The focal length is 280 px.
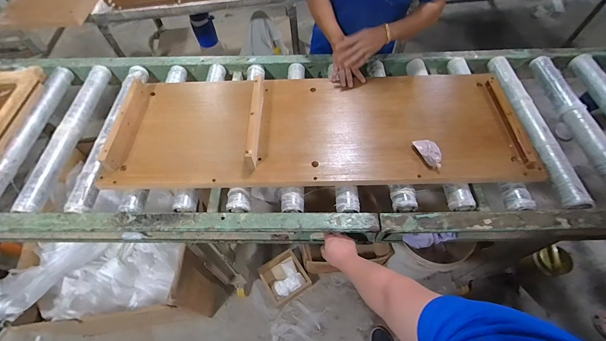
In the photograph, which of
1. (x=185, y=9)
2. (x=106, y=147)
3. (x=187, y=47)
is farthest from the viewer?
(x=187, y=47)

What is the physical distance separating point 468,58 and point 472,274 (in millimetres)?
876

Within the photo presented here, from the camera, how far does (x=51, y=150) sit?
0.88 metres

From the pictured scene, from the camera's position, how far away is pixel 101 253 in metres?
1.07

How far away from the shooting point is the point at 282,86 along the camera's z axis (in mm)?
943

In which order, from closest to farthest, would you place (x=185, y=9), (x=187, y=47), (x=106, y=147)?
(x=106, y=147)
(x=185, y=9)
(x=187, y=47)

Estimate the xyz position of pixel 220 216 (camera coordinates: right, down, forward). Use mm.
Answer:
(-215, 121, 744)

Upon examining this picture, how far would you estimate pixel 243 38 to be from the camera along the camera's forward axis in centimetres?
191.1

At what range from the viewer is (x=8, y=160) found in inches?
34.26

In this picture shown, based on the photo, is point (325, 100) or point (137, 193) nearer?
point (137, 193)

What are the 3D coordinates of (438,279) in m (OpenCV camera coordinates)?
(0.621, 0.501, 1.299)

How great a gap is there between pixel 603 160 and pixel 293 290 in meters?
1.16

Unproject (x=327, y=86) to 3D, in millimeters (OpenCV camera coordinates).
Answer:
(82, -278, 937)

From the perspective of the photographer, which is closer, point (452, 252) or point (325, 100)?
point (325, 100)

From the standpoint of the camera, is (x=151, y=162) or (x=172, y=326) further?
(x=172, y=326)

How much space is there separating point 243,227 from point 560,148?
3.022 feet

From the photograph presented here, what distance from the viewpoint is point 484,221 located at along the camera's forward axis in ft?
2.33

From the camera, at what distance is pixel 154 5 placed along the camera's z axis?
51.68 inches

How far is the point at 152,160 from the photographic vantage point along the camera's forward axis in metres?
0.80

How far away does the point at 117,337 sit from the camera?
1.21 metres

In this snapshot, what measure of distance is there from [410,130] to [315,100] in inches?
11.96

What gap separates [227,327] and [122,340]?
0.44m

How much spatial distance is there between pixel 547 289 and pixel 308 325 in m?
1.04
